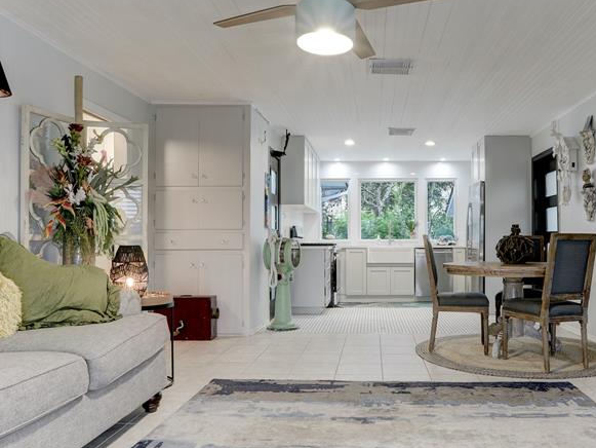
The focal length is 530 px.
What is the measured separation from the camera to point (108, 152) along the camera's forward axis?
19.7ft

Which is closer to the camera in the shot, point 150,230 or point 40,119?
point 40,119

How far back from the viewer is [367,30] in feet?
11.5

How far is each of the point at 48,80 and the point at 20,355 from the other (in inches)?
94.4

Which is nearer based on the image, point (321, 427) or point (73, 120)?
point (321, 427)

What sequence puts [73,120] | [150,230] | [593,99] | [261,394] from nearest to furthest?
[261,394] → [73,120] → [593,99] → [150,230]

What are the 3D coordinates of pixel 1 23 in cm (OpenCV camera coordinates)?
(-176, -122, 352)

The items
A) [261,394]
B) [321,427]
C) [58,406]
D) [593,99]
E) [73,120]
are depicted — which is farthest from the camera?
[593,99]

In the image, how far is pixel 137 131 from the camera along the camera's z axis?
4.48m

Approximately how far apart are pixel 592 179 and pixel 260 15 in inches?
148

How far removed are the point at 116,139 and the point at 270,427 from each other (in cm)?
379

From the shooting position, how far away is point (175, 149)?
5669 mm

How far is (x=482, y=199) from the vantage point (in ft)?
22.6

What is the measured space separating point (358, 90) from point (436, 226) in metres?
4.97

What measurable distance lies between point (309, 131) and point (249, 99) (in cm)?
165

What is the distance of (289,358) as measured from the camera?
4401 millimetres

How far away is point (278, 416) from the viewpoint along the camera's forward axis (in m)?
2.91

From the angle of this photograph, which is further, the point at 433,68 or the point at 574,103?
the point at 574,103

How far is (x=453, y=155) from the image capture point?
8680 mm

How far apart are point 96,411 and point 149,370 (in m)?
0.56

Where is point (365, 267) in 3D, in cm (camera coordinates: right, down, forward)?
(119, 75, 899)

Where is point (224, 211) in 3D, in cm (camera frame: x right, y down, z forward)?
(-72, -13, 556)

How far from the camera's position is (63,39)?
156 inches
